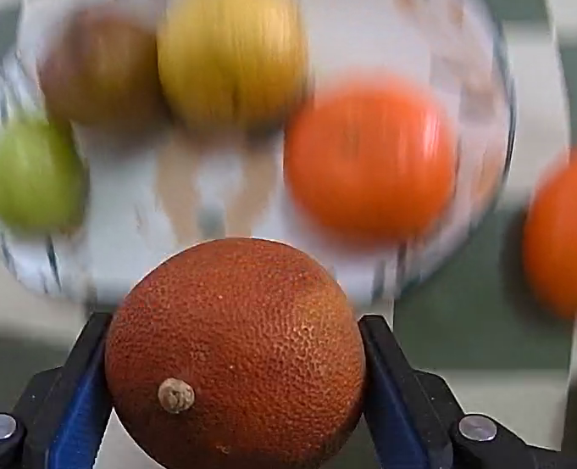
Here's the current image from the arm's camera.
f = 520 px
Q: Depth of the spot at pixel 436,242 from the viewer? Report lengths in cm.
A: 18.5
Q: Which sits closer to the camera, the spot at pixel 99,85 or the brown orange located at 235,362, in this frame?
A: brown orange located at 235,362
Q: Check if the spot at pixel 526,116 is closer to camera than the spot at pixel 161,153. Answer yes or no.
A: yes
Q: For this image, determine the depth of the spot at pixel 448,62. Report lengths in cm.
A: 19.5
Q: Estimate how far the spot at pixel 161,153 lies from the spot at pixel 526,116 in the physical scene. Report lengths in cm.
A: 16.1
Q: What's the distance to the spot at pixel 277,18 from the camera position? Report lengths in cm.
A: 16.3
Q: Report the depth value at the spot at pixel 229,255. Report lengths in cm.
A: 10.3
